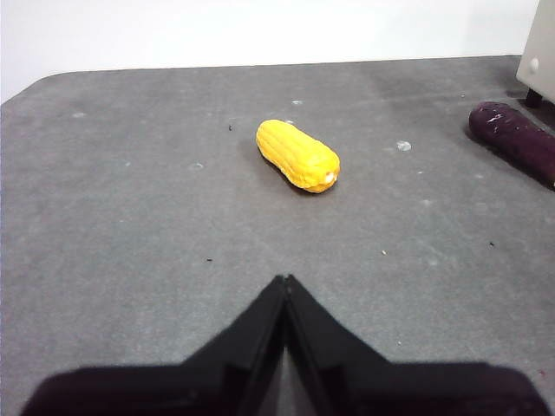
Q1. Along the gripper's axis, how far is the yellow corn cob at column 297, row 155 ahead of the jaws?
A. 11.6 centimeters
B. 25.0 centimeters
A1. B. 25.0 centimeters

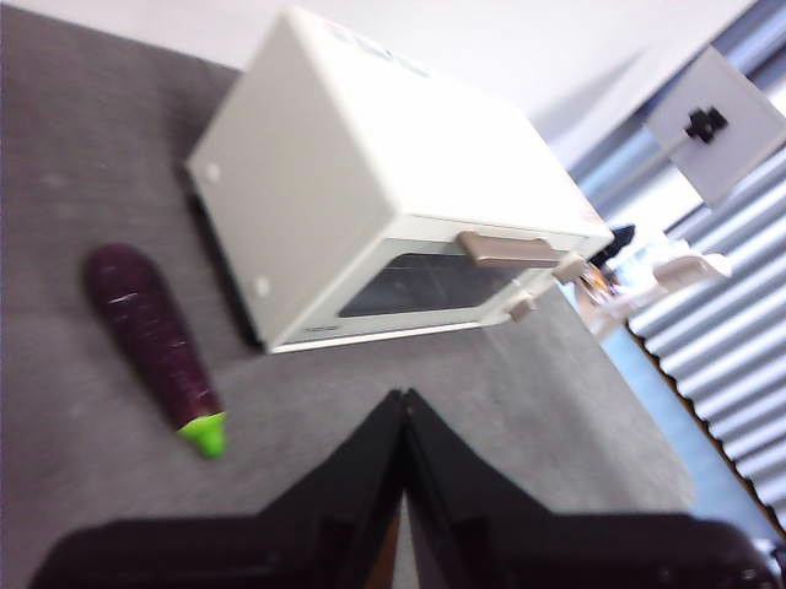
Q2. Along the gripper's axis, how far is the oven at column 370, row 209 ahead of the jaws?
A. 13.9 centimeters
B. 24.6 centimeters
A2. B. 24.6 centimeters

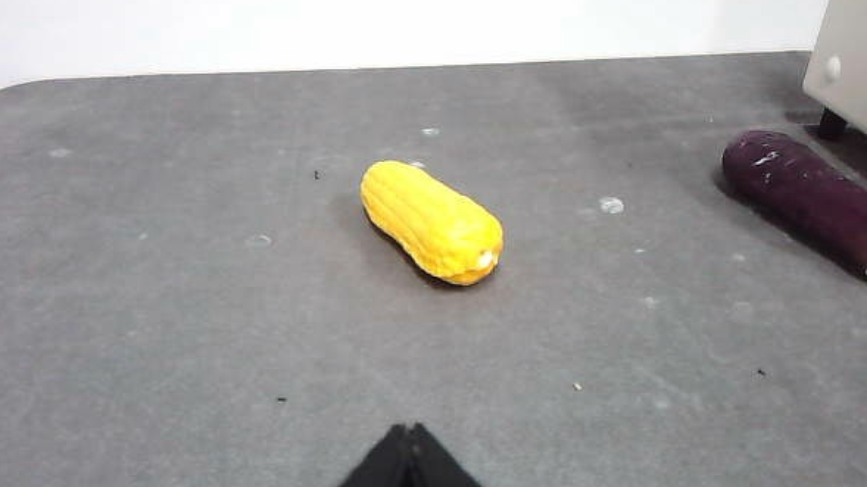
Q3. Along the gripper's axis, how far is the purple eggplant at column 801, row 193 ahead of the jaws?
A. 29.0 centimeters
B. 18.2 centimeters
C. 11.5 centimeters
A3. A. 29.0 centimeters

